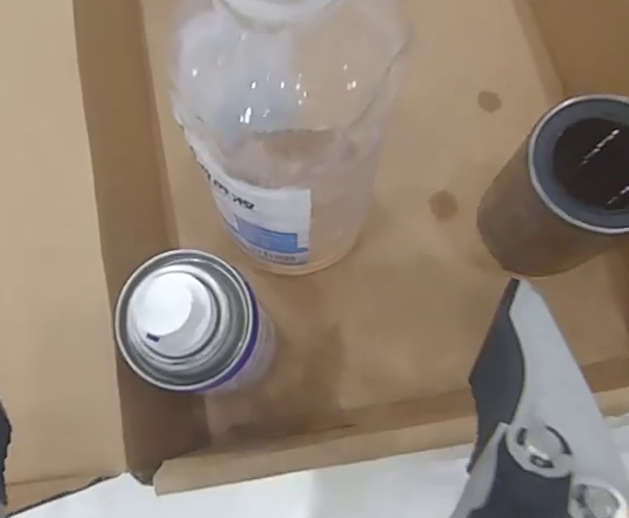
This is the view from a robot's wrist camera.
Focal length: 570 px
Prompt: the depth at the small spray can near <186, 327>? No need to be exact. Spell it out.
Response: six inches

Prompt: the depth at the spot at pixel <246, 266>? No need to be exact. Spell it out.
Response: ten inches

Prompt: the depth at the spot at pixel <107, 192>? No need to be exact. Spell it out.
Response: nine inches

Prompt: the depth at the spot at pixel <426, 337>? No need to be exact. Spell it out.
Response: ten inches

